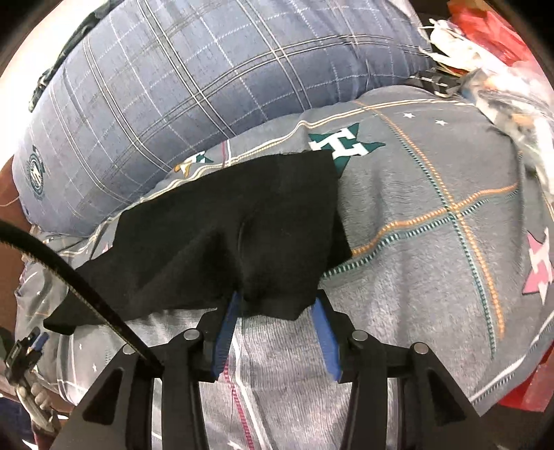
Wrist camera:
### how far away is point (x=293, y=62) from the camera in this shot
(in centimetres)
26.7

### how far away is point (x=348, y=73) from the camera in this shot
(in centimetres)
28.1

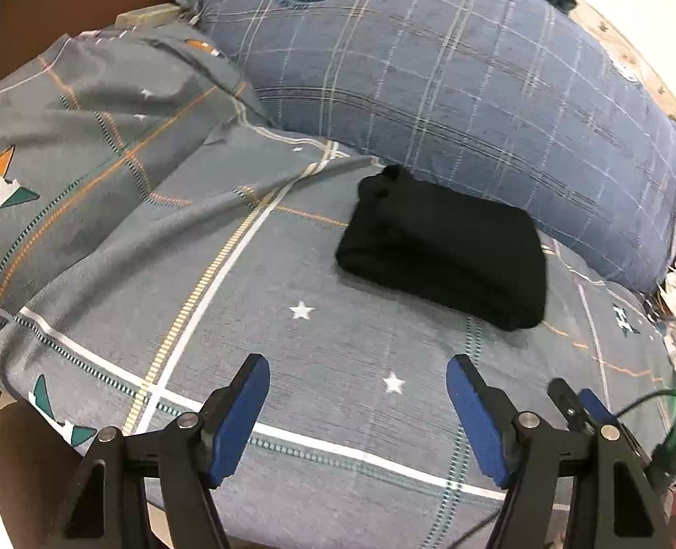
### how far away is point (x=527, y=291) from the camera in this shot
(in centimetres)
23.8

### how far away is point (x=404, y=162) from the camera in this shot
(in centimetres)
48.1

